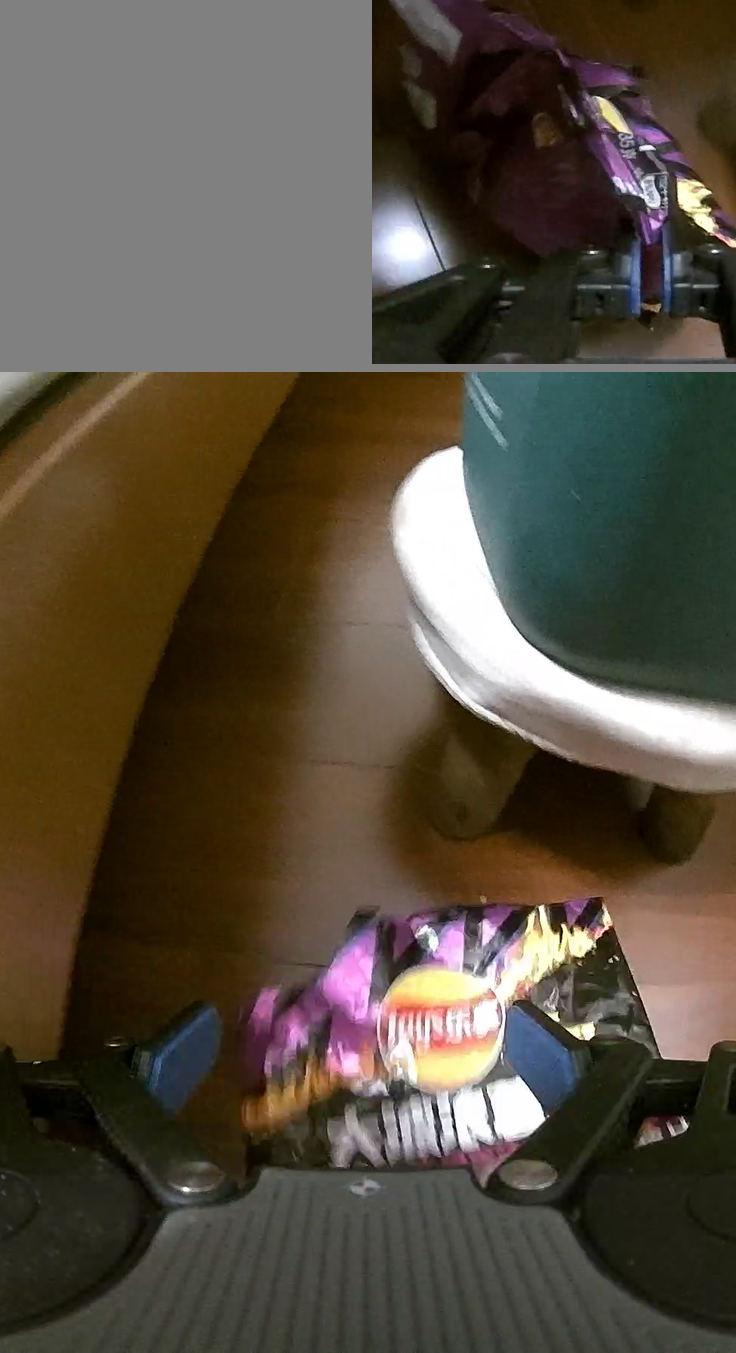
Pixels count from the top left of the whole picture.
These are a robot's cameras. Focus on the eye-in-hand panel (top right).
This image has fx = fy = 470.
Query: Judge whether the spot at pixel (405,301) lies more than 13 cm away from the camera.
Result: No
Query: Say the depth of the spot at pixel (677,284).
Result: Approx. 9.9 cm
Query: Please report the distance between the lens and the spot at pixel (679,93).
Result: Approx. 39.7 cm
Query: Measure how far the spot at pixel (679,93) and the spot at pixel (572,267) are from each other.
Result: Approx. 33.0 cm
